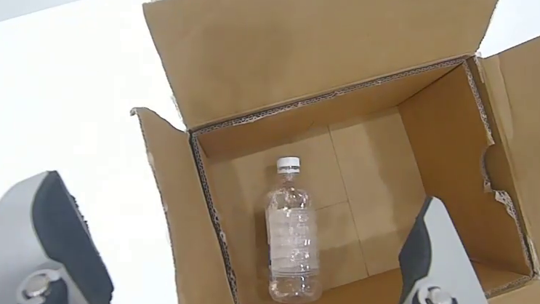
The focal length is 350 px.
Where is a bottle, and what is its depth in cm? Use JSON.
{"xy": [292, 239], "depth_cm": 43.1}
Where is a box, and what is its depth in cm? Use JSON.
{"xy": [449, 147], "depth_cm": 42.2}
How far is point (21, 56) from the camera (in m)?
0.491
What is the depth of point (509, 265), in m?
0.368
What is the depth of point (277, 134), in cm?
44.5
